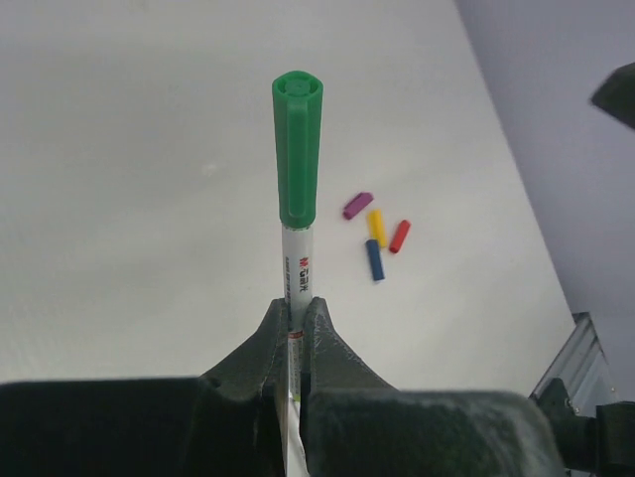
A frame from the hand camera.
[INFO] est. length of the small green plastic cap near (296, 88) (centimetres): 4.3
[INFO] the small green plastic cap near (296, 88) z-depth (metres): 0.093
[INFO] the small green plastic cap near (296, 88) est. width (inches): 0.4
